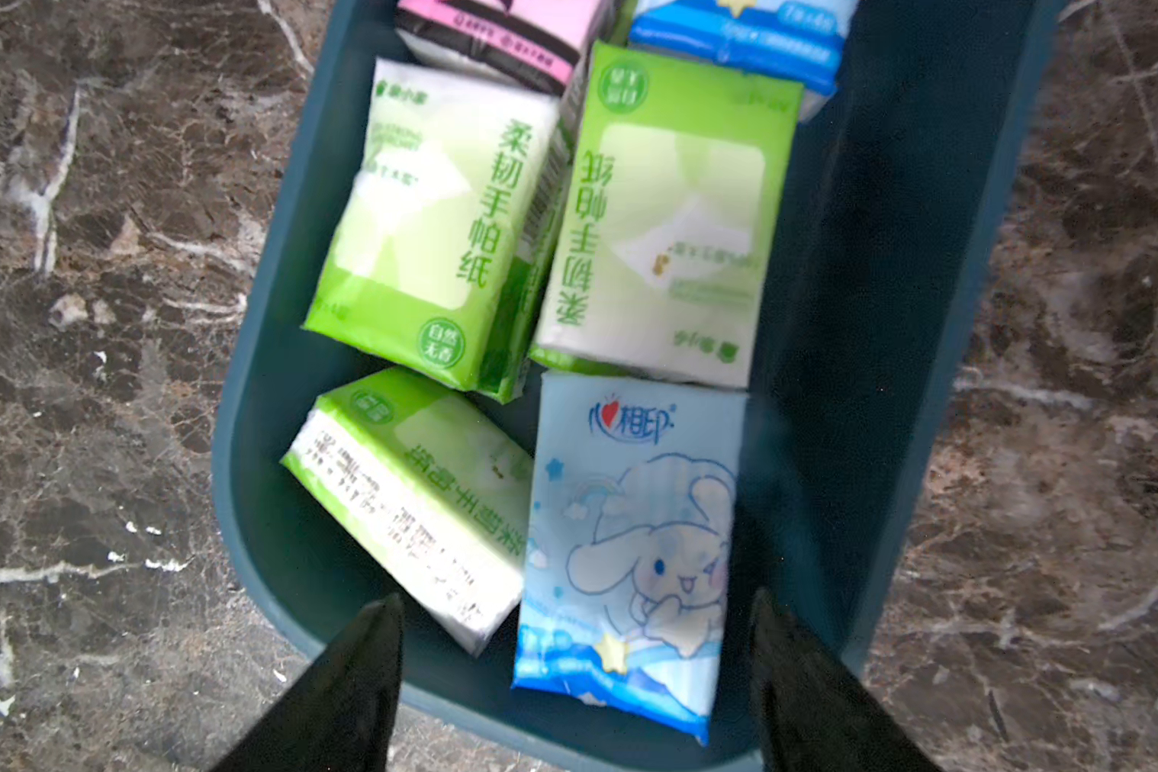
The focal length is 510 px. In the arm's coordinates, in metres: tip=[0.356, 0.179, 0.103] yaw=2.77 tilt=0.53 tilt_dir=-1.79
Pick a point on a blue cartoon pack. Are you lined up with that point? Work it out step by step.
Blue cartoon pack: pixel (635, 443)
Going straight down, the gripper lands at: (583, 560)
Offset right in the image ≈ 0.012 m
Offset up in the image ≈ 0.026 m
Image right, in the arm's axes = (cos(yaw), sin(yaw)) = (cos(2.77), sin(2.77)) = (-0.932, 0.363)
Image up, in the arm's axes = (-sin(yaw), cos(yaw)) = (-0.363, -0.932)
Move = offset right · image right + offset up · image up = 0.012 · (-0.932, 0.363) + 0.026 · (-0.363, -0.932) = (-0.021, -0.020) m
Goal = tip + move = (0.356, 0.179) + (-0.021, -0.020) = (0.335, 0.159) m
Distance to move = √((-0.021)² + (-0.020)²) = 0.029 m
Lined up (within 0.02 m)? 0.029 ≥ 0.02, so no
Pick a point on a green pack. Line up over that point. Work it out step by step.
Green pack: pixel (416, 472)
Going straight down, the gripper lands at: (583, 560)
Offset right in the image ≈ -0.046 m
Offset up in the image ≈ 0.017 m
Image right, in the arm's axes = (cos(yaw), sin(yaw)) = (cos(2.77), sin(2.77)) = (-0.932, 0.363)
Image up, in the arm's axes = (-sin(yaw), cos(yaw)) = (-0.363, -0.932)
Move = offset right · image right + offset up · image up = -0.046 · (-0.932, 0.363) + 0.017 · (-0.363, -0.932) = (0.037, -0.033) m
Goal = tip + move = (0.356, 0.179) + (0.037, -0.033) = (0.393, 0.146) m
Distance to move = √(0.037² + (-0.033)²) = 0.050 m
Already lined up (within 0.02 m)? 0.050 ≥ 0.02, so no
